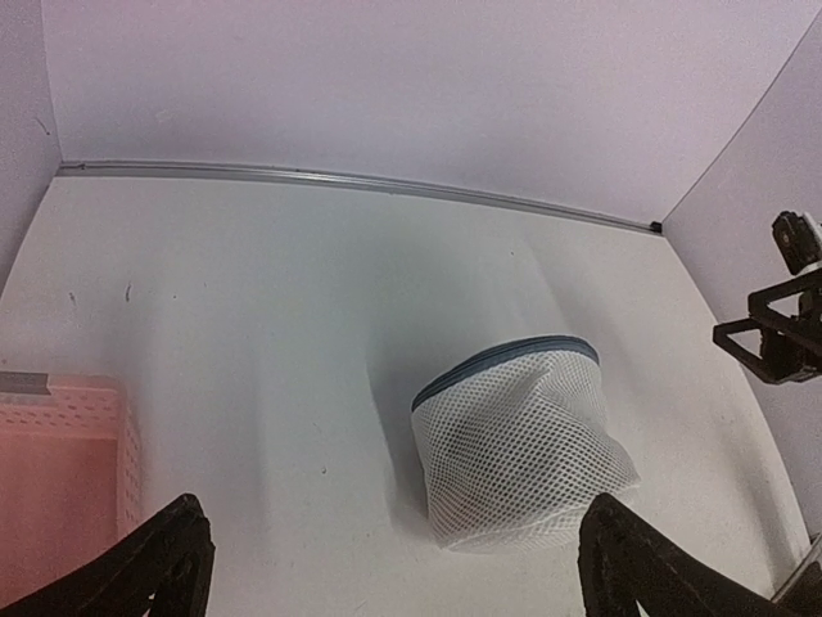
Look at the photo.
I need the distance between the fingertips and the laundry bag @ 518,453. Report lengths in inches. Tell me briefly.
Something like 7.5 in.
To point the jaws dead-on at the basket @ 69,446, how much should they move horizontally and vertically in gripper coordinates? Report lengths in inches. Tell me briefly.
You'd move 10.8 in left and 5.6 in down.
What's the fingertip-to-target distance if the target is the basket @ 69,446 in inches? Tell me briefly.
The fingertips are 13.3 in from the basket @ 69,446.
